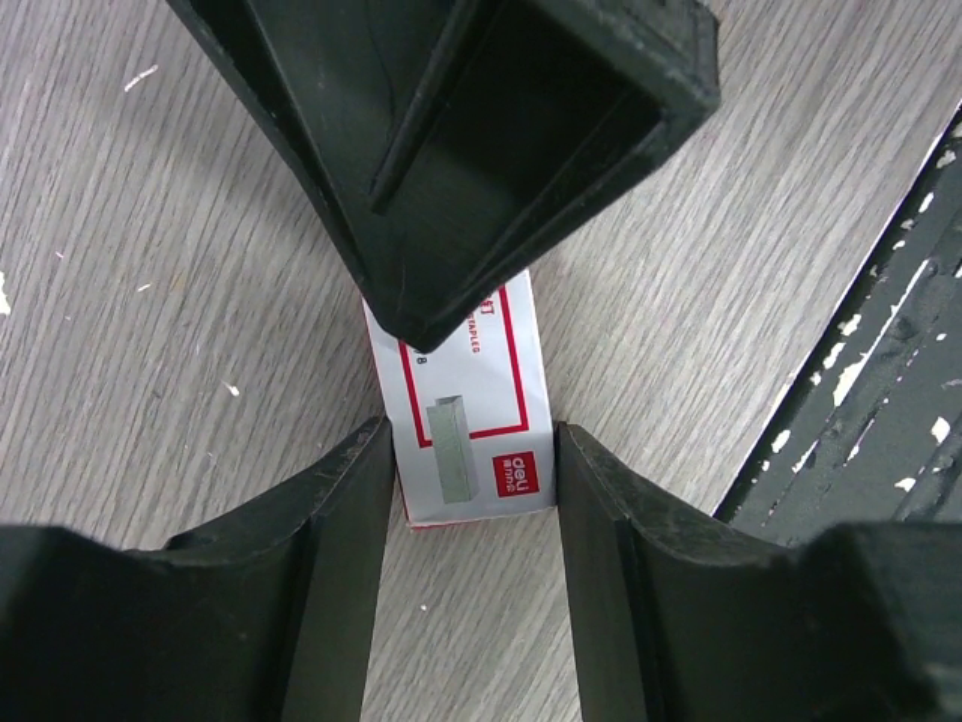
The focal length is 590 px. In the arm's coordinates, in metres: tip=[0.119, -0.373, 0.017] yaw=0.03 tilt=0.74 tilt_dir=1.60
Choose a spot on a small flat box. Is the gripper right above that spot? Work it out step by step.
Small flat box: pixel (480, 396)
Where the gripper would land: (472, 430)
Gap right in the picture ≈ 0.001 m
Gap up in the picture ≈ 0.011 m
Picture right, in the arm's axes = (cos(yaw), sin(yaw)) = (cos(0.03), sin(0.03)) = (1.000, 0.030)
Picture up, in the arm's axes = (-sin(yaw), cos(yaw)) = (-0.030, 1.000)
Move = gap right × picture right + gap up × picture up = 0.001 × (1.000, 0.030) + 0.011 × (-0.030, 1.000) = (0.001, 0.011) m
Goal = tip + move = (0.119, -0.373) + (0.001, 0.011) = (0.120, -0.362) m
Length of the move = √(0.001² + 0.011²) = 0.011 m
Lined up (within 0.02 m)? 0.011 < 0.02, so yes
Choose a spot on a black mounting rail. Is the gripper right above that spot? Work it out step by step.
Black mounting rail: pixel (887, 375)
Where the gripper would land: (472, 430)
Gap right in the picture ≈ 0.105 m
Gap up in the picture ≈ 0.015 m
Picture right, in the arm's axes = (cos(yaw), sin(yaw)) = (cos(0.03), sin(0.03)) = (1.000, 0.030)
Picture up, in the arm's axes = (-sin(yaw), cos(yaw)) = (-0.030, 1.000)
Move = gap right × picture right + gap up × picture up = 0.105 × (1.000, 0.030) + 0.015 × (-0.030, 1.000) = (0.105, 0.018) m
Goal = tip + move = (0.119, -0.373) + (0.105, 0.018) = (0.224, -0.355) m
Length of the move = √(0.105² + 0.018²) = 0.107 m
Lined up (within 0.02 m)? 0.107 ≥ 0.02, so no
